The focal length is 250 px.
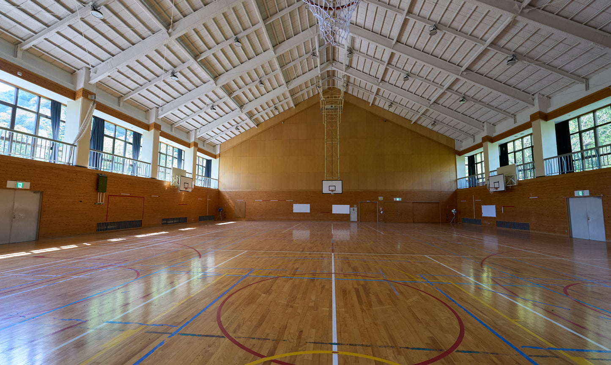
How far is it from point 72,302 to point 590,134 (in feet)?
69.9

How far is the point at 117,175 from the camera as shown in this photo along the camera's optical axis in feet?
45.9

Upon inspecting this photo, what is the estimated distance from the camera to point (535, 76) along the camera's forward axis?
13.0 metres

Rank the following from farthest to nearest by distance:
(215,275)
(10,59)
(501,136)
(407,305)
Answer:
(501,136) > (10,59) > (215,275) > (407,305)

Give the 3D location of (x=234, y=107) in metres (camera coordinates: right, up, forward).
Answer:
(-5.61, 5.96, 20.12)

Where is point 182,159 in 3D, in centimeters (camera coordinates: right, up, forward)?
(-1091, 204, 2238)

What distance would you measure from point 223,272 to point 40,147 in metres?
11.3

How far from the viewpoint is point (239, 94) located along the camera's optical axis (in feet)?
62.5

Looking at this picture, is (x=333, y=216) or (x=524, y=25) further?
(x=333, y=216)

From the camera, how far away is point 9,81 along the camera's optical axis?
10.1 m

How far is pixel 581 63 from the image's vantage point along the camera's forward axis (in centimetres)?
1138

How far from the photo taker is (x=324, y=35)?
11.0 meters

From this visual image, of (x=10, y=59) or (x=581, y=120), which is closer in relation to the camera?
(x=10, y=59)

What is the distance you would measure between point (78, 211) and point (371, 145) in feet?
70.2

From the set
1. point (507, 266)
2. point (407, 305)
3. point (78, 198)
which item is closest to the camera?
point (407, 305)

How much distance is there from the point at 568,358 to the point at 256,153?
24.2 meters

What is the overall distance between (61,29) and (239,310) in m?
12.9

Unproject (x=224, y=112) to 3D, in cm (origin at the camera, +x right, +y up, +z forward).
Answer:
(-657, 566, 2061)

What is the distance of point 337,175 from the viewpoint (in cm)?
2394

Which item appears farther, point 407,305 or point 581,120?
point 581,120

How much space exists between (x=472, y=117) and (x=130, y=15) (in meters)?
21.5

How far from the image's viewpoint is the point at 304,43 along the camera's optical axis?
17.2 metres

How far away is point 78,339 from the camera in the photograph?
2791mm
